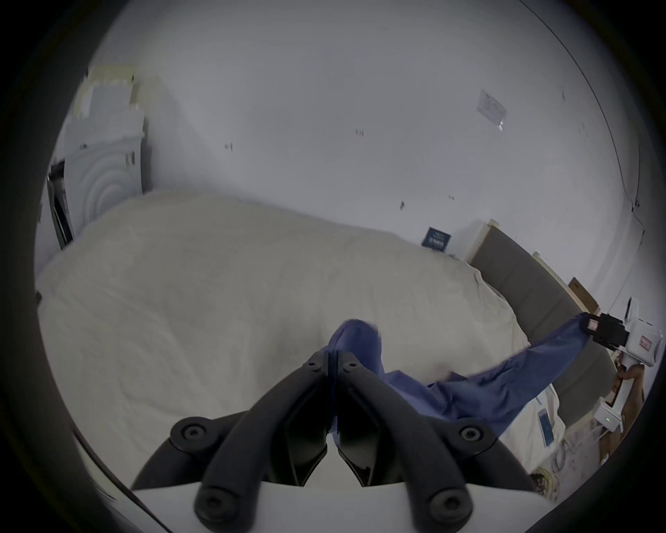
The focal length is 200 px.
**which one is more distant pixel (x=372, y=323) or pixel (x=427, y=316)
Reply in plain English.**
Seen from the camera, of pixel (x=372, y=323) and pixel (x=427, y=316) the further one is pixel (x=427, y=316).

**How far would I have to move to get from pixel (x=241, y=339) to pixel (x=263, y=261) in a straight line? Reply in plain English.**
The actual distance between pixel (x=241, y=339) and pixel (x=263, y=261) is close to 265 mm.

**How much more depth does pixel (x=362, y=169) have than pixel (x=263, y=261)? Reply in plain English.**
Depth-wise, pixel (x=362, y=169) exceeds pixel (x=263, y=261) by 345 mm.

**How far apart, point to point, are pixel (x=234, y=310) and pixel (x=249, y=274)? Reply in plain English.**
The straight-line distance between pixel (x=234, y=310) and pixel (x=249, y=274) is 126 mm.

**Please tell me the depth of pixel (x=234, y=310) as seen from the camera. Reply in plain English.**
The camera sees pixel (x=234, y=310) at a depth of 391 mm.

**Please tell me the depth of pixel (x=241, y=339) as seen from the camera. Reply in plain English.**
The depth of pixel (x=241, y=339) is 345 mm.

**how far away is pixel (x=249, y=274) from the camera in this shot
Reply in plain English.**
Looking through the camera, pixel (x=249, y=274) is about 493 mm away.

